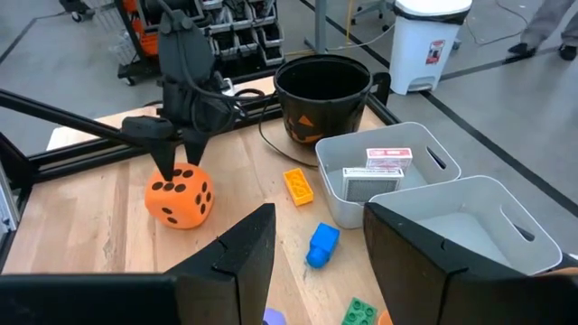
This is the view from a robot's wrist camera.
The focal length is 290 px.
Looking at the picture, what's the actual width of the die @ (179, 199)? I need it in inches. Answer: 4.2 inches.
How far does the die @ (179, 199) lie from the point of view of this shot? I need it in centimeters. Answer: 43.7 centimeters.
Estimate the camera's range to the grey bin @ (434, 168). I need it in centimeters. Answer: 47.9 centimeters.
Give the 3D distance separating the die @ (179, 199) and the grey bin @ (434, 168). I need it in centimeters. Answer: 41.1 centimeters.
